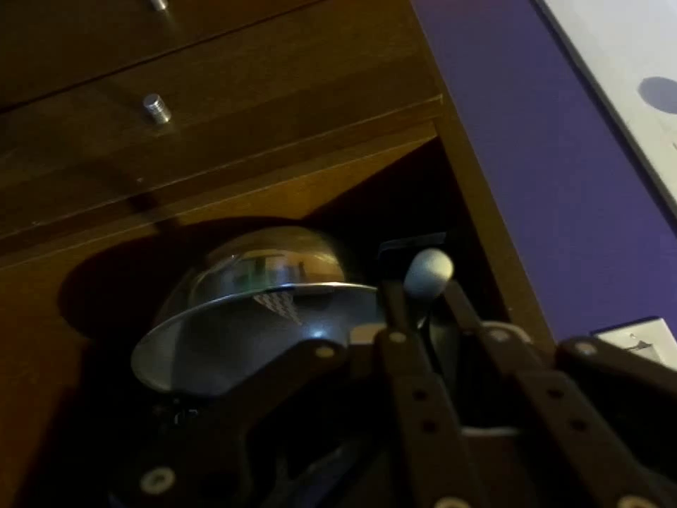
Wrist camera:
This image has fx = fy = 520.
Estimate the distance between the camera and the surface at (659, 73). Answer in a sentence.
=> Looking through the camera, the surface at (659, 73) is about 0.803 m away.
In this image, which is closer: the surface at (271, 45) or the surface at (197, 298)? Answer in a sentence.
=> In this photo, of the surface at (271, 45) and the surface at (197, 298), the one closer to the camera is the surface at (197, 298).
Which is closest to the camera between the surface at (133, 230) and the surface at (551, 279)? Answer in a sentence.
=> Between the surface at (551, 279) and the surface at (133, 230), the nearer to the camera turns out to be the surface at (133, 230).
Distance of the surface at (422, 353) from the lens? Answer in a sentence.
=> In this image, the depth of the surface at (422, 353) is roughly 0.120 m.
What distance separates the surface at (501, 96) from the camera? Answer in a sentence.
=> The z-distance from the camera to the surface at (501, 96) is 0.810 m.
